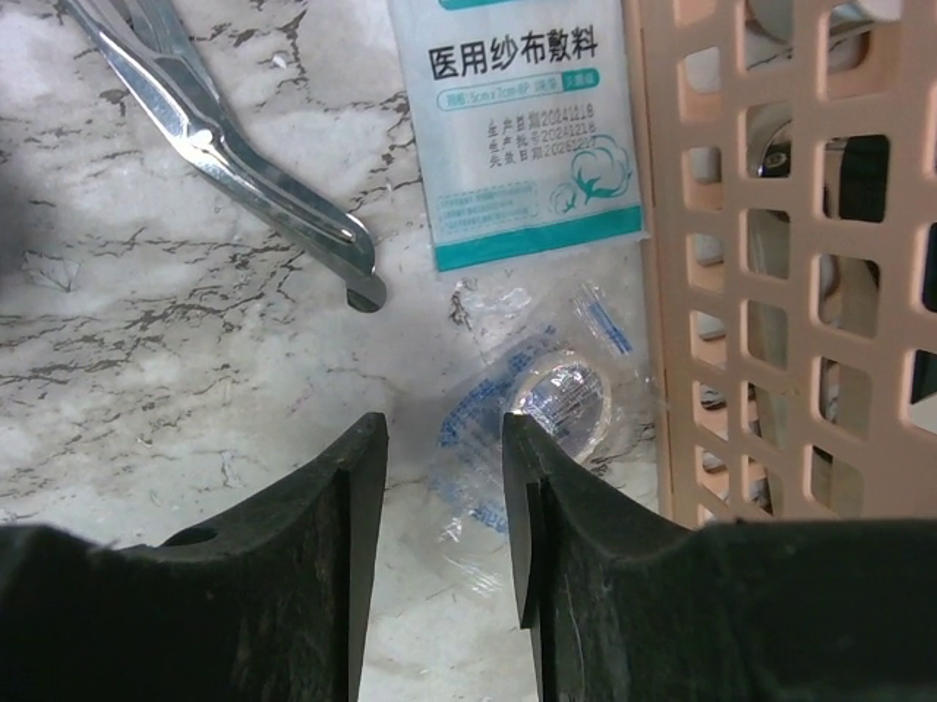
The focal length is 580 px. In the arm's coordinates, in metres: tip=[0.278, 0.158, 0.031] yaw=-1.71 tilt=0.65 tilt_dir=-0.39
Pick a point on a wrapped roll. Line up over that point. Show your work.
Wrapped roll: at (564, 392)
Where the gripper would land: (435, 403)
Gap right in the image ~ 0.039 m
Gap up in the image ~ 0.000 m
Image right, in the arm's axes = (cos(yaw), sin(yaw)) = (cos(-1.71), sin(-1.71)) = (-0.139, -0.990)
Image up, in the arm's axes = (-sin(yaw), cos(yaw)) = (0.990, -0.139)
Move = gap right * image right + gap up * image up = 0.039 * (-0.139, -0.990) + 0.000 * (0.990, -0.139) = (-0.005, -0.039) m
Goal = tip + move = (0.278, 0.158) + (-0.005, -0.039) = (0.273, 0.119) m
Distance to move = sqrt((-0.005)**2 + (-0.039)**2) = 0.039 m
Lined up before the move (within 0.02 m)? 0.039 >= 0.02, so no
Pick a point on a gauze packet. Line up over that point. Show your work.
Gauze packet: at (535, 132)
Where the gripper would land: (435, 403)
Gap right in the image ~ 0.026 m
Gap up in the image ~ 0.073 m
Image right, in the arm's axes = (cos(yaw), sin(yaw)) = (cos(-1.71), sin(-1.71)) = (-0.139, -0.990)
Image up, in the arm's axes = (-sin(yaw), cos(yaw)) = (0.990, -0.139)
Move = gap right * image right + gap up * image up = 0.026 * (-0.139, -0.990) + 0.073 * (0.990, -0.139) = (0.069, -0.036) m
Goal = tip + move = (0.278, 0.158) + (0.069, -0.036) = (0.347, 0.122) m
Distance to move = sqrt(0.069**2 + (-0.036)**2) = 0.078 m
Lined up before the move (within 0.02 m)? 0.078 >= 0.02, so no
